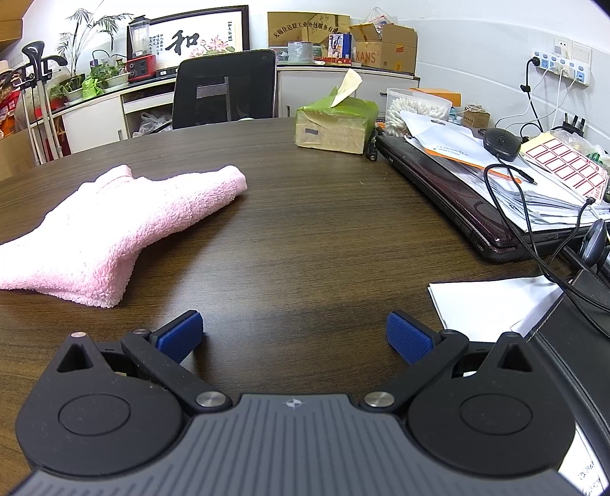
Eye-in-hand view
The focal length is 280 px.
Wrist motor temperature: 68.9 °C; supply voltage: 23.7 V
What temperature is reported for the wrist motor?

The reported wrist motor temperature is 68.9 °C.

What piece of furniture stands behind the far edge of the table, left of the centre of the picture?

It is a black chair.

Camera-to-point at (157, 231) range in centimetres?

approximately 17.6 centimetres

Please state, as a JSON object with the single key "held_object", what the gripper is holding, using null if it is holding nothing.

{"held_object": null}

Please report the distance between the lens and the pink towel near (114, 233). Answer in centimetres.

approximately 16.5 centimetres

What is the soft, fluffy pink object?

It is a towel.

